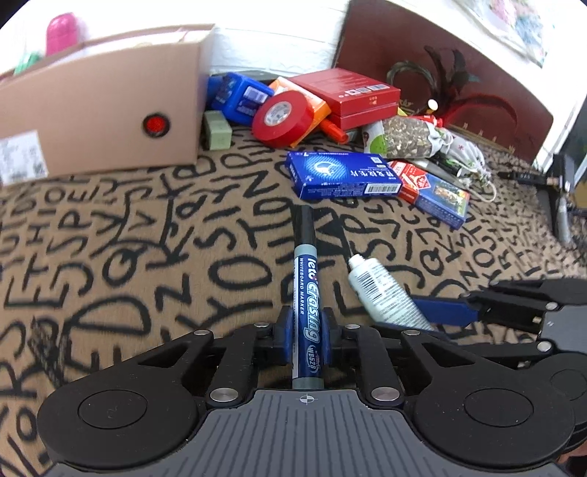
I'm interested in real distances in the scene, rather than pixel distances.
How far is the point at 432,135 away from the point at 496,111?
514 mm

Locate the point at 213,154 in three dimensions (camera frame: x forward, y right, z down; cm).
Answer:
(26.6, -9.6, -10.0)

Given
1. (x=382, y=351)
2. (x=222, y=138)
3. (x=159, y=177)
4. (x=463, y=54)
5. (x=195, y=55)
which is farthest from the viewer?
(x=463, y=54)

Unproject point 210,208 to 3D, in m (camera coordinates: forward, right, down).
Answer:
(0.209, -0.076, -0.033)

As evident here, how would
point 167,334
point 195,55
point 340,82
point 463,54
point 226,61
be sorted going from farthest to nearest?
point 463,54 → point 226,61 → point 340,82 → point 195,55 → point 167,334

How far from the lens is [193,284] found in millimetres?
161

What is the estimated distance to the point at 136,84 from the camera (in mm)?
160

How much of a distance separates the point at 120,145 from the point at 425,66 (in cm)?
59.3

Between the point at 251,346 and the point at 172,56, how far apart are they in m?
0.210

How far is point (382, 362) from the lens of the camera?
0.074 m

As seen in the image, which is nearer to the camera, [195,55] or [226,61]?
[195,55]

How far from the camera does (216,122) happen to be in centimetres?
27.0

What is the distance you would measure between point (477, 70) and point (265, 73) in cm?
52.4

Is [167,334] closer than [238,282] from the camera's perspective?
Yes

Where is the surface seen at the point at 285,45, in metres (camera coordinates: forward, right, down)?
(0.406, -0.035, -0.379)

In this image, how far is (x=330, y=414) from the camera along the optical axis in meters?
0.054

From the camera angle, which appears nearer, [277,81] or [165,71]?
[165,71]

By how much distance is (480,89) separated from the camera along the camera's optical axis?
0.512m

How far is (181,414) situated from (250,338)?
0.142ft

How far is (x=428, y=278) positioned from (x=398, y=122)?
226 mm

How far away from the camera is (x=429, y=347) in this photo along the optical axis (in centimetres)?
8.4

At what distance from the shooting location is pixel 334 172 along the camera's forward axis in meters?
0.252

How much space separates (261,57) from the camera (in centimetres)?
41.5
